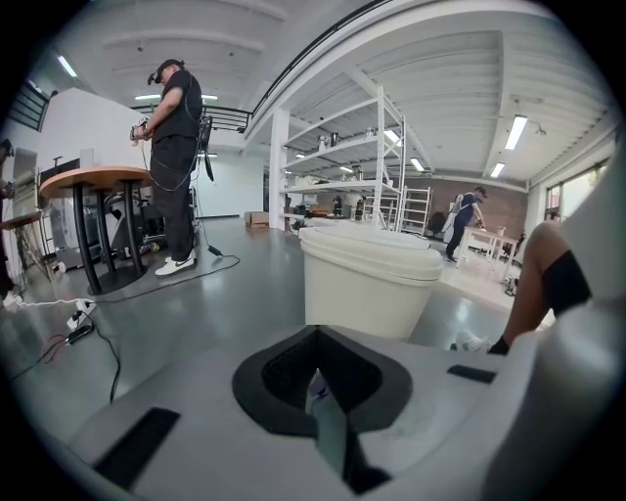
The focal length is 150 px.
the surface at <447, 194> distance to camera = 3.96 meters
spatial distance the surface at <331, 153> to the surface at <208, 274> = 1.78 meters
the surface at <201, 250> to the surface at <447, 194> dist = 6.79 meters
relative depth the surface at <324, 117> wrt the surface at <331, 153> = 1.06 meters
estimated depth of the surface at <380, 187> = 1.17 meters
